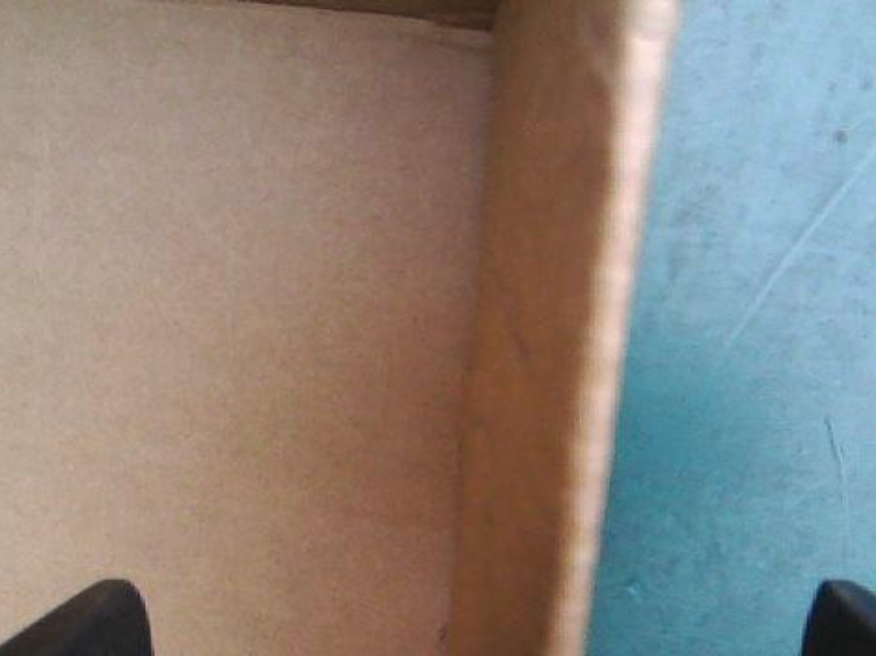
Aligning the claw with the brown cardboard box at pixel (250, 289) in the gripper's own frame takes 0.04 m to the left and 0.03 m up.
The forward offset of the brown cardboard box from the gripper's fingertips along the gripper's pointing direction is 0.07 m.
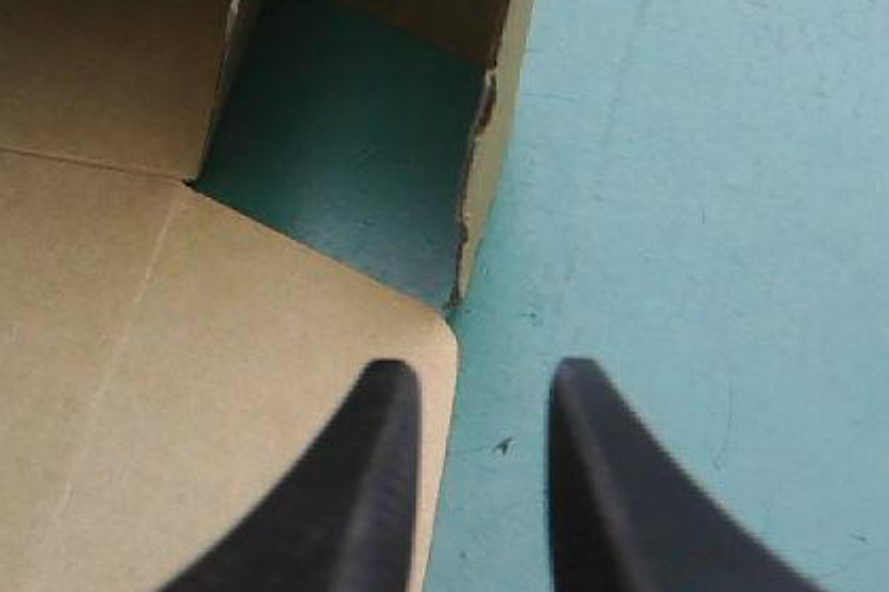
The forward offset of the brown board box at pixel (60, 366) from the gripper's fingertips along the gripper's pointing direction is 0.16 m.
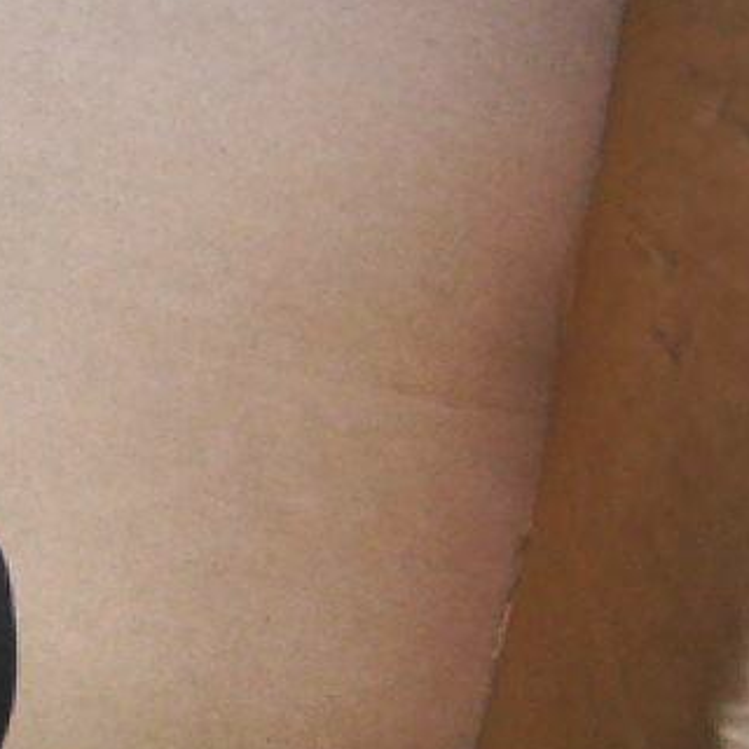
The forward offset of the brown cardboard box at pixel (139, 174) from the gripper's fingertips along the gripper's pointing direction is 0.08 m.
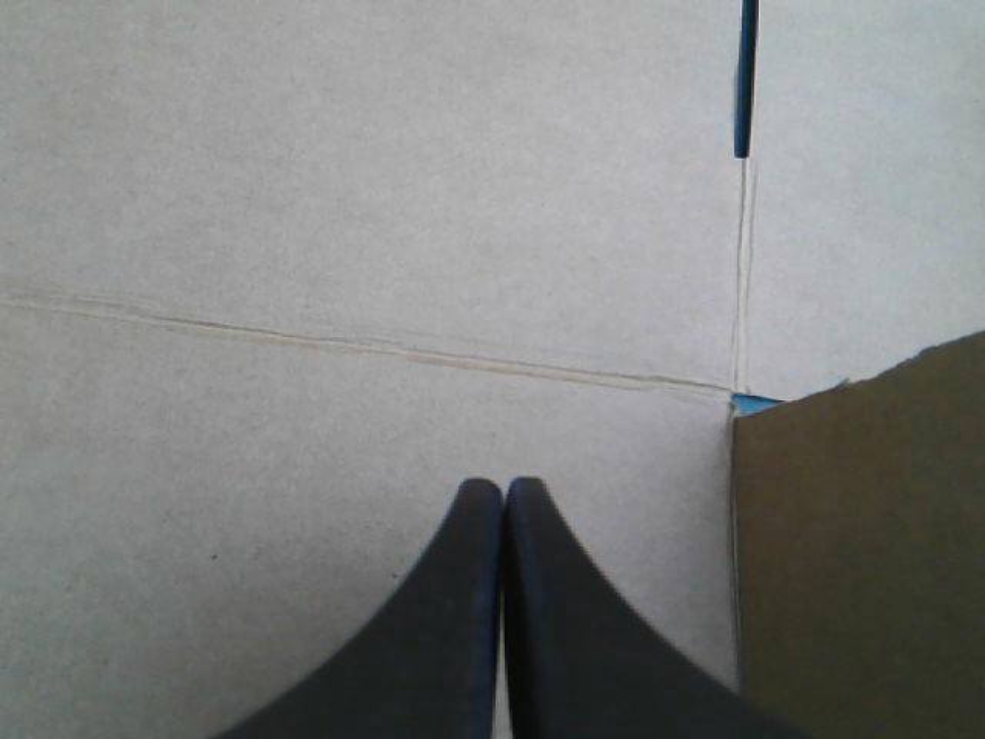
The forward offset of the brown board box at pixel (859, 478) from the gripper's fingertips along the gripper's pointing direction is 0.02 m.
